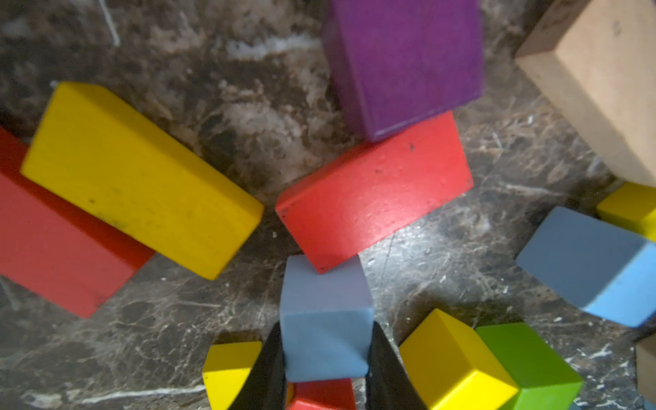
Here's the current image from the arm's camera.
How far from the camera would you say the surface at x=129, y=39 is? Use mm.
I'd say 66 mm.
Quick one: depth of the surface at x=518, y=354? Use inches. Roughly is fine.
4 in.
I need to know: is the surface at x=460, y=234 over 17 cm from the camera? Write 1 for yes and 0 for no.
0
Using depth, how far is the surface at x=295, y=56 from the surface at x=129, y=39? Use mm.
Close to 47 mm.
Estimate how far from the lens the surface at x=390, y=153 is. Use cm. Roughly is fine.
I'd say 7 cm.
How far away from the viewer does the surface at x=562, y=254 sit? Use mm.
Depth: 92 mm.
